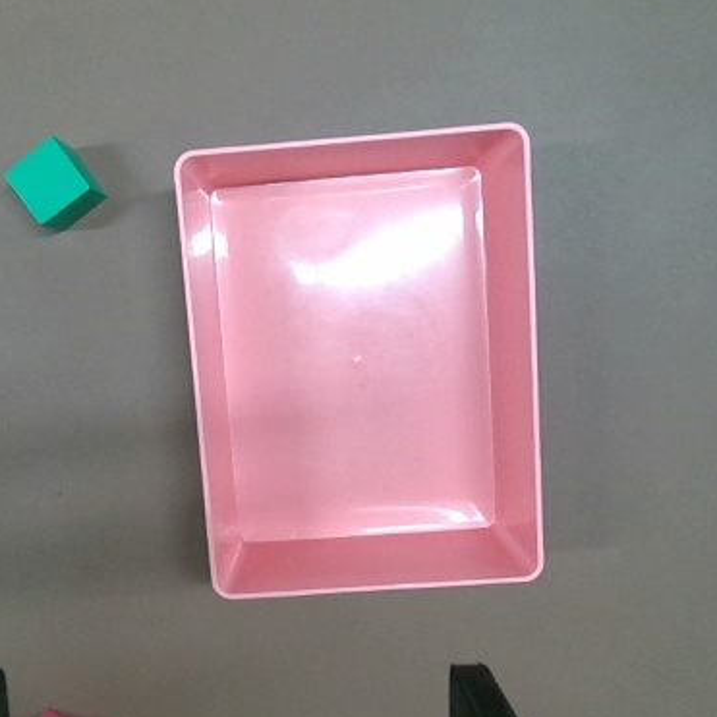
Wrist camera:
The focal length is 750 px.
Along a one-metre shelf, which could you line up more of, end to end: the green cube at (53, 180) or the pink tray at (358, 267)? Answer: the green cube
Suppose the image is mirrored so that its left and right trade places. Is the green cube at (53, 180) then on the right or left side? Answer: right
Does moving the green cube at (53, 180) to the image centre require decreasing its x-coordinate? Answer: no
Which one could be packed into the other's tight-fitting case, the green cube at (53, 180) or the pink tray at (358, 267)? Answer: the green cube
